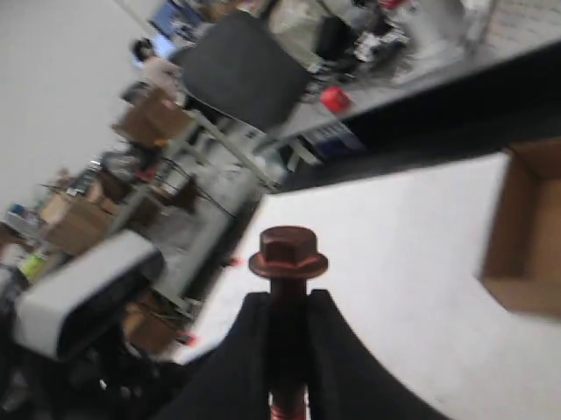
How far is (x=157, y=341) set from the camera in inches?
71.06

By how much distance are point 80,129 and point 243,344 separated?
3214mm

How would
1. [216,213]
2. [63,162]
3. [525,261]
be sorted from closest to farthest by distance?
[525,261]
[216,213]
[63,162]

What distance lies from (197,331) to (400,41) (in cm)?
58.7

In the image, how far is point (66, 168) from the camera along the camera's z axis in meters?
2.937

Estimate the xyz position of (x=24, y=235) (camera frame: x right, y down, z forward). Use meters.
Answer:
(-1.434, 0.246, 2.408)

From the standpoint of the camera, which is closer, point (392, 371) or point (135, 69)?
point (392, 371)

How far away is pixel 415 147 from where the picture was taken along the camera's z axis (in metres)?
0.667

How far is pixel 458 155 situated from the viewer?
587 millimetres

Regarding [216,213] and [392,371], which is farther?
[216,213]

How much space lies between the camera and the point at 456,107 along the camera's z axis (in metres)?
0.604

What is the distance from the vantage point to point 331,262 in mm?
605

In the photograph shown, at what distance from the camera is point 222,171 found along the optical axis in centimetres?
255.5

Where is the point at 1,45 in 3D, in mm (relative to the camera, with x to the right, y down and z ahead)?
(-1783, -929, 2743)

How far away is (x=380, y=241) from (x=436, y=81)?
24.1cm

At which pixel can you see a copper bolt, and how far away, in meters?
(287,262), 0.099 meters

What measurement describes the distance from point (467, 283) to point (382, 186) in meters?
0.239

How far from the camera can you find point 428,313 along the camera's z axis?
44.4 cm
